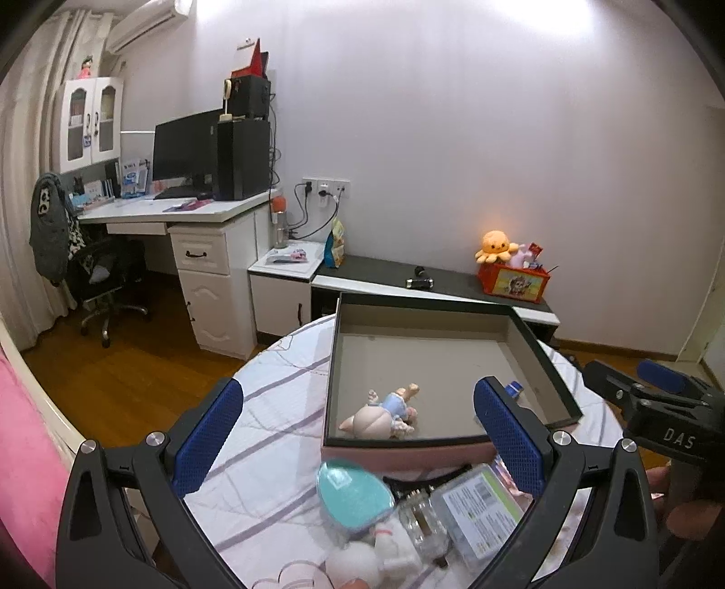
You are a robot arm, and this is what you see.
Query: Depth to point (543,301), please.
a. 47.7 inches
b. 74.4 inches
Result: a
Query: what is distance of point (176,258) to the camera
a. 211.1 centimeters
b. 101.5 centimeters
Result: b
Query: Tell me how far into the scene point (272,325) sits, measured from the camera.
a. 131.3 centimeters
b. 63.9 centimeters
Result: a
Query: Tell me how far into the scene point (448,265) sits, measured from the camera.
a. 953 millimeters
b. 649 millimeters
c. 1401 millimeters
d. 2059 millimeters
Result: c
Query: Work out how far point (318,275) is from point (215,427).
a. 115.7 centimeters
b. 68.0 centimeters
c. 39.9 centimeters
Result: a
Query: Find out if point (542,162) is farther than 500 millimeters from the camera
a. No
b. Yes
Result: b
